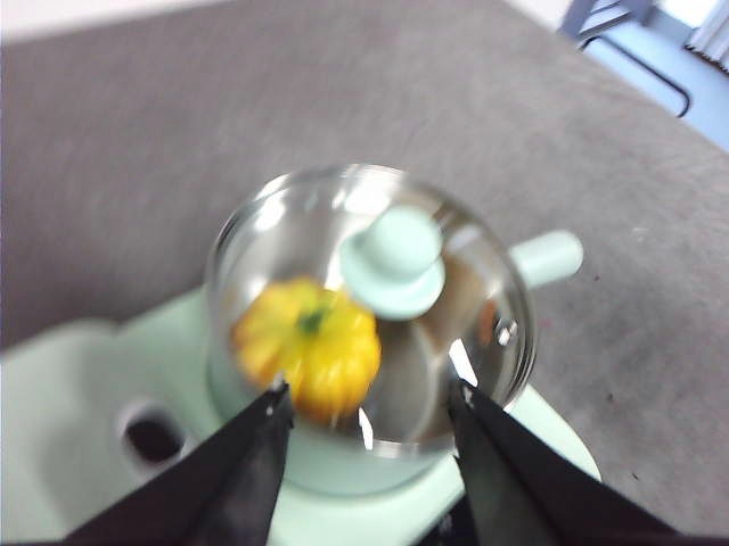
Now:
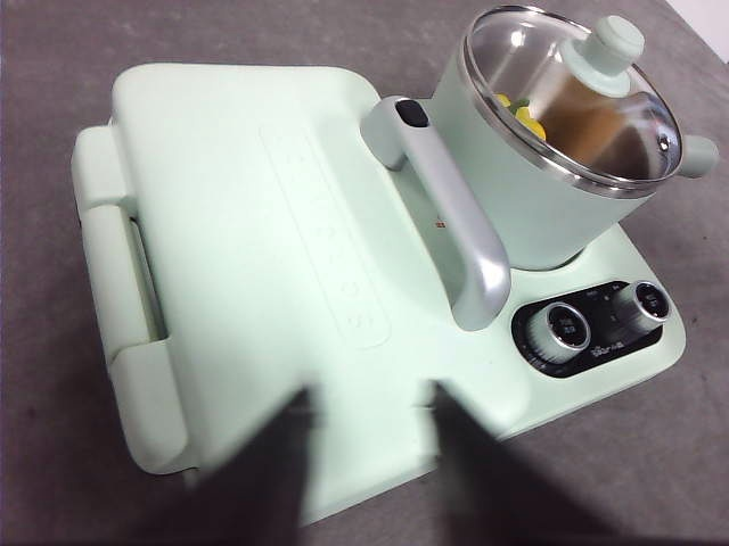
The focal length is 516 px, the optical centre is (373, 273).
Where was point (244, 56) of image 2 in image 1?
out of view
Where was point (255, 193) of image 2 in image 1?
out of view
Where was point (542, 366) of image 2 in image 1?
out of view
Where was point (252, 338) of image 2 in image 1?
out of view
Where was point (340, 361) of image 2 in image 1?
out of view
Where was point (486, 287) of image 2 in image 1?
out of view
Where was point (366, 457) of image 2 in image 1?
out of view
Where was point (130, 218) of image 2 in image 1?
out of view
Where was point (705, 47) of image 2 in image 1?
[543, 23]
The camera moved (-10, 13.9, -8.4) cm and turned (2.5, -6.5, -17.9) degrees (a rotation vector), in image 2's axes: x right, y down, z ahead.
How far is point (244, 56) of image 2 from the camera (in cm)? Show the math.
In image 1: out of view, so can't triangulate
Depth by eye ~ 46.1 cm
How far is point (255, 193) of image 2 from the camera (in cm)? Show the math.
In image 1: out of view, so can't triangulate
Depth by eye ~ 27.0 cm
